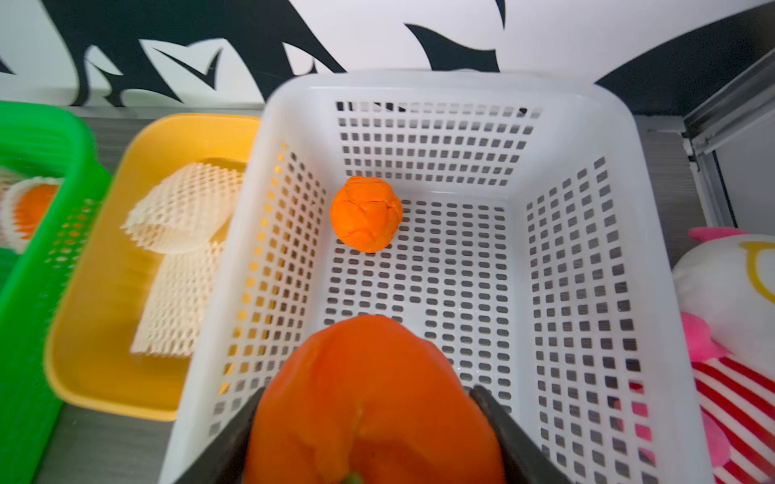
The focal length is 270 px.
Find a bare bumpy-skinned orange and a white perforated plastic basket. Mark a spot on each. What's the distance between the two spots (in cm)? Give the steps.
Bare bumpy-skinned orange: at (367, 210), depth ≈ 22.3 cm
White perforated plastic basket: at (523, 269), depth ≈ 25.6 cm
Difference across the image ≈ 15.4 cm
Depth difference = 25.6 − 22.3 = 3.3 cm
Distance = √(difference across the image² + depth difference²) = √(15.4² + 3.3²) = 15.7 cm
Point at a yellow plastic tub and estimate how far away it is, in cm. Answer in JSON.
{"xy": [98, 377], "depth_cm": 21.7}
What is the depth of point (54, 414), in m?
0.244
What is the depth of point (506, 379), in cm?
23.5
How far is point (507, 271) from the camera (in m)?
0.261
